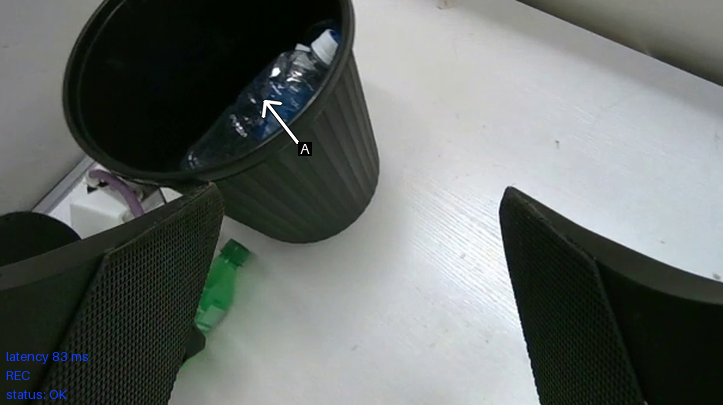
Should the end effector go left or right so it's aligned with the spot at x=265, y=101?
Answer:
Left.
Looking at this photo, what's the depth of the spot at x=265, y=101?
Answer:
41.9 centimetres.
